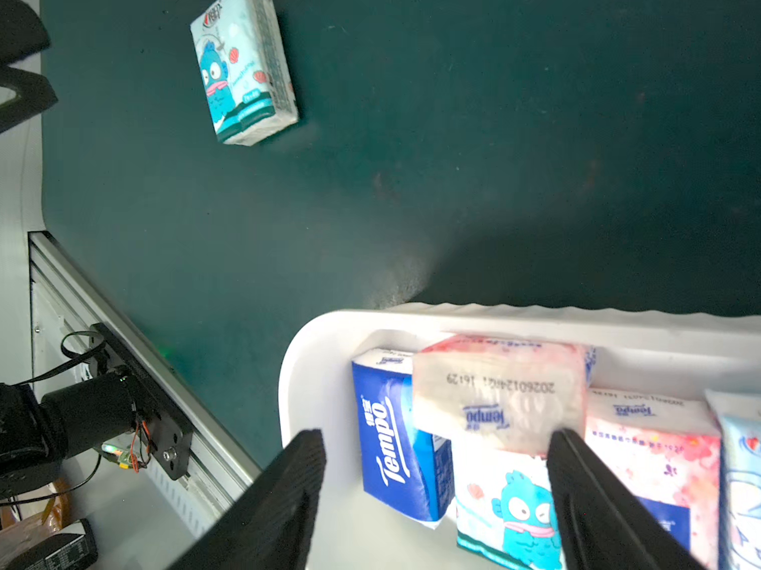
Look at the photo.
Is the closest approach of the TCP's axis to the pale pink packet at x=499, y=390 within 3.3 cm?
[A] Yes
[B] No
A
How far is the pale pink packet at x=499, y=390 beyond where the jaws currently end, along the gripper axis in cm?
1.7 cm
